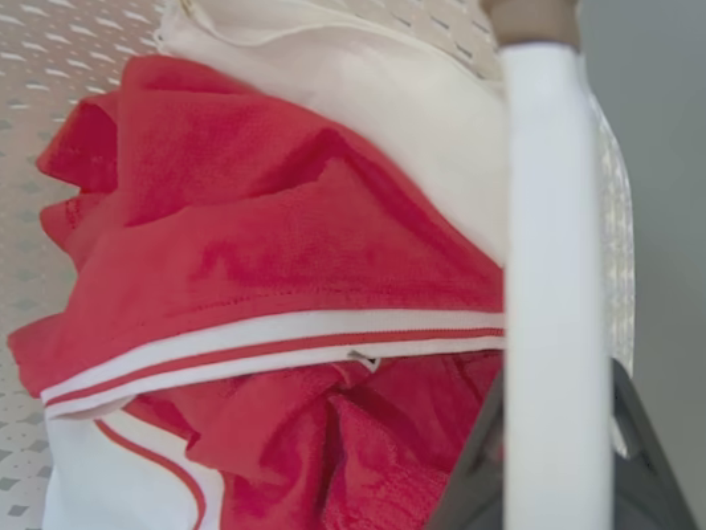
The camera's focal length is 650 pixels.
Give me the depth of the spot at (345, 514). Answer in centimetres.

17.9cm, roughly.

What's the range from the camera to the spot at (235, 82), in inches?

8.0in, roughly.

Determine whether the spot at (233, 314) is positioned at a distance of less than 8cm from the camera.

nope

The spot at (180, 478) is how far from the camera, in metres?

Around 0.201m.

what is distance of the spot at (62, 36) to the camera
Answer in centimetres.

23.5cm or so.

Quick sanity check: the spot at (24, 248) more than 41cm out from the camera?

nope

